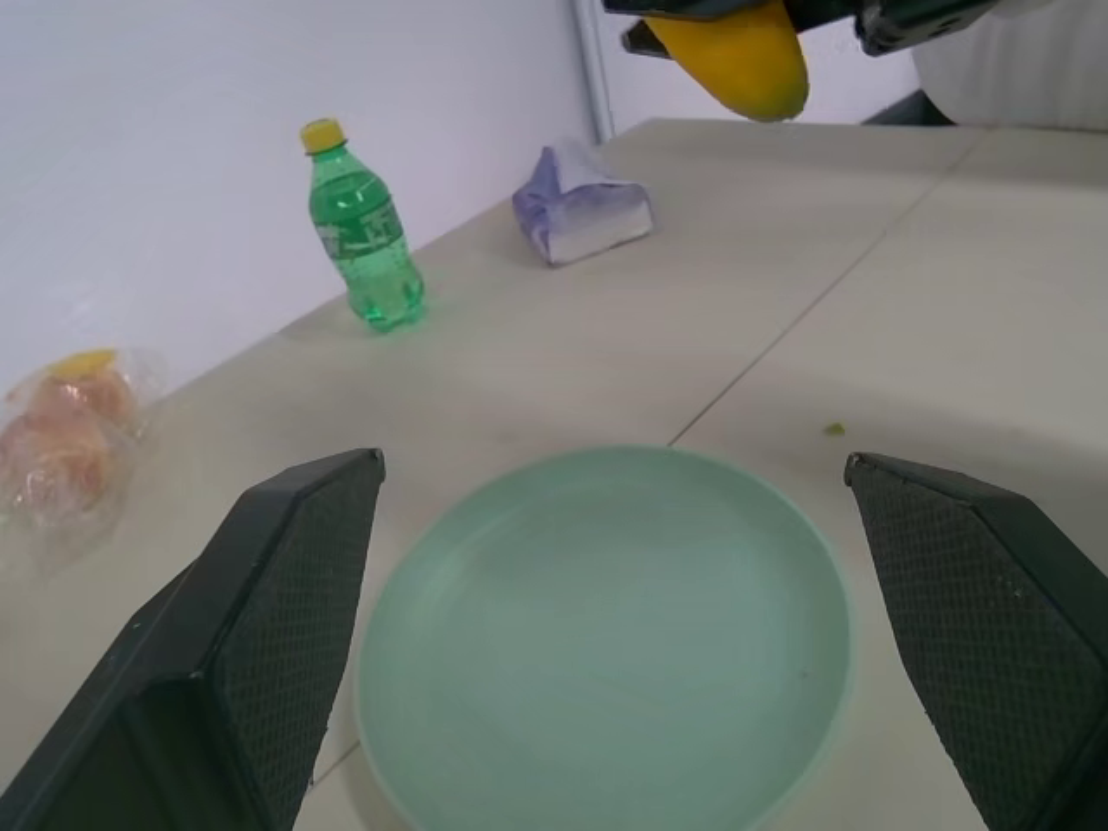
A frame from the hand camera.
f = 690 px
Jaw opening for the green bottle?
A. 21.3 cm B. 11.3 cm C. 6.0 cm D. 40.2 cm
C
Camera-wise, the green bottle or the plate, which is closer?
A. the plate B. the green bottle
A
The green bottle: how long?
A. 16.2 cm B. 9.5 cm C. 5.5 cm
A
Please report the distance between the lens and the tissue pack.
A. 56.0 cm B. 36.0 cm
A
